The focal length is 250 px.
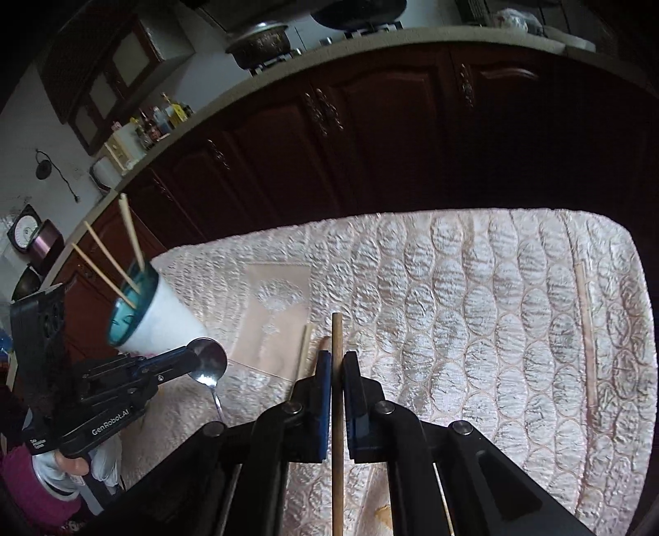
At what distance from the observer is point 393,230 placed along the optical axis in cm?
22.8

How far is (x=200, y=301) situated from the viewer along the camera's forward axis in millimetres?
330

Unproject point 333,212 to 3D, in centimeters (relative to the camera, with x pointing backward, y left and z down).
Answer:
(-88.8, 0.1, -28.3)

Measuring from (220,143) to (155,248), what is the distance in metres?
0.855

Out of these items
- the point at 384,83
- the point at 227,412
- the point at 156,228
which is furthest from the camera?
the point at 156,228

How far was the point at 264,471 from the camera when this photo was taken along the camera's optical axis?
0.174ft

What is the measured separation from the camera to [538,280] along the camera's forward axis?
0.159 metres

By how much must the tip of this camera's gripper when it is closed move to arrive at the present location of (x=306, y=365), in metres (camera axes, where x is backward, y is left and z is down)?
(-0.107, 0.028, 0.035)

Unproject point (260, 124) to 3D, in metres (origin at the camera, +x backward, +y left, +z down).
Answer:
(-0.633, 0.226, -0.510)

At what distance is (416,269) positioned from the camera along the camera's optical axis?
209mm

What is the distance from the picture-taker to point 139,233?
1.073 m

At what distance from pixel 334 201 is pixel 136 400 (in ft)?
2.718

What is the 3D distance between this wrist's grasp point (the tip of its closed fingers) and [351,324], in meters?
0.104

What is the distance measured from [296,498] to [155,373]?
0.151 m

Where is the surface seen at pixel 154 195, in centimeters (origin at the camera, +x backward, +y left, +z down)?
(-91.3, 84.8, -45.0)

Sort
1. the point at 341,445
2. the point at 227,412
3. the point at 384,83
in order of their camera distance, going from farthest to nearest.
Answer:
1. the point at 384,83
2. the point at 227,412
3. the point at 341,445

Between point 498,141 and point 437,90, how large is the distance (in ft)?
0.748

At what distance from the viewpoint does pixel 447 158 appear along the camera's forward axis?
0.614m

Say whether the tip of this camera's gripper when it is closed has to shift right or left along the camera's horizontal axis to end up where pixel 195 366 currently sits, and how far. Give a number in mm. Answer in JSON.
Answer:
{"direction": "left", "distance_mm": 111}

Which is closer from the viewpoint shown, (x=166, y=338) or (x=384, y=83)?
(x=166, y=338)

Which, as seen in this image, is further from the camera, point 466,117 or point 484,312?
point 466,117

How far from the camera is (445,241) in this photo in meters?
0.202

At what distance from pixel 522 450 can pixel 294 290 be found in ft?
0.853

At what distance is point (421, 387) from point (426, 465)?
14.4 cm

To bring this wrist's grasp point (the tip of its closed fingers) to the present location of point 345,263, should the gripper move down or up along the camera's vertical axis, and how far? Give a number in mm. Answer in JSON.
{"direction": "up", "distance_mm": 62}

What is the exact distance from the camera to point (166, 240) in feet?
3.886

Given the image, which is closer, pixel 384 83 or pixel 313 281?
pixel 313 281
